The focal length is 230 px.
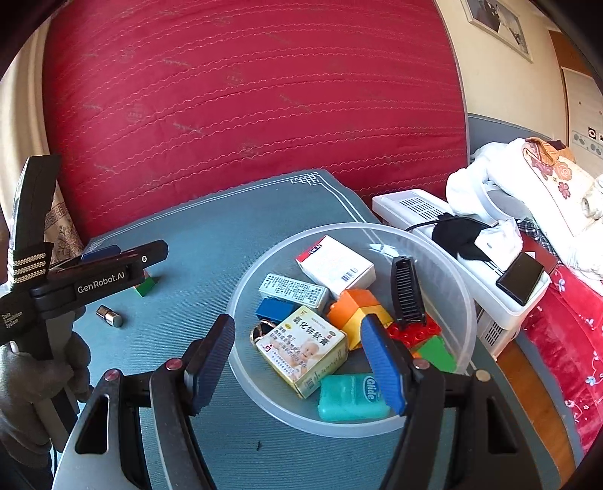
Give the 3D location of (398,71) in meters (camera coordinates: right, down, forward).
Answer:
(0.358, -0.657, 0.559)

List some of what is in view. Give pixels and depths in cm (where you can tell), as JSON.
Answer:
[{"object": "black comb", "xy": [405, 294], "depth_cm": 18.4}, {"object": "black phone", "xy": [520, 277]}, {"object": "white appliance", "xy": [422, 207], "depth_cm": 58.5}, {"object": "teal floss case", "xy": [350, 395], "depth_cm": 13.7}, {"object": "clear plastic bowl", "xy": [461, 286]}, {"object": "small metal cylinder", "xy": [109, 316], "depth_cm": 24.3}]

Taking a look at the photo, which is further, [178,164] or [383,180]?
[383,180]

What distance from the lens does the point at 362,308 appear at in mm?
170

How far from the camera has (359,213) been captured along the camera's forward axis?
0.37 m

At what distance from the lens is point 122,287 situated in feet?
0.39

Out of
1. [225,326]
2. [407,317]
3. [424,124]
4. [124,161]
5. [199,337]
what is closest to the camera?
[225,326]

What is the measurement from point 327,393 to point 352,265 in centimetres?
12.1

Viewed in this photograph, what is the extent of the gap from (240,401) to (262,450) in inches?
1.95

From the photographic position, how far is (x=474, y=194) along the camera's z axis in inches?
15.86

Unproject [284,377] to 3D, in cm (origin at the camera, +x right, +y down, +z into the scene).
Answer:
(-0.8, 8.2, 14.4)

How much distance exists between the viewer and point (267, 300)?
0.21 metres

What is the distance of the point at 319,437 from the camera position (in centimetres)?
13.6

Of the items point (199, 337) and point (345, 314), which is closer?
point (345, 314)

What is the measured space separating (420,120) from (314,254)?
31.01 inches

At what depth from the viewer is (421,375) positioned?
66 millimetres

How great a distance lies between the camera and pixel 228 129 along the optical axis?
56.8 cm

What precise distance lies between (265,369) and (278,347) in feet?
0.12
